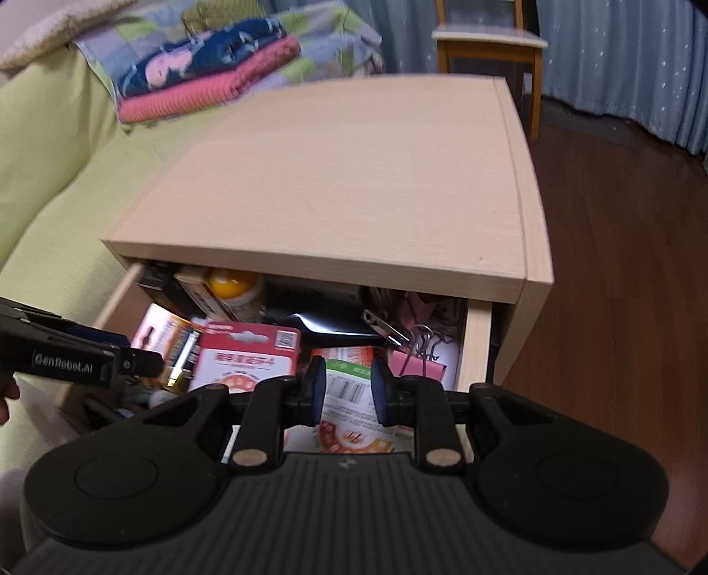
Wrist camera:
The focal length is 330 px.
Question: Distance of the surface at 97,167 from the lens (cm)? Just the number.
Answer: 74.1

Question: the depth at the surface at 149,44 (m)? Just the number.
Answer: 0.818

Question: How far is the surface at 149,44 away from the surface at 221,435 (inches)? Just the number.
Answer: 53.2

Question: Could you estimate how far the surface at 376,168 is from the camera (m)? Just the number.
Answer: 0.255

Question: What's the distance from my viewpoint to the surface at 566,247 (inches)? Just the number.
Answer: 29.9

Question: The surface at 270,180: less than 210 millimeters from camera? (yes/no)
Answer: No

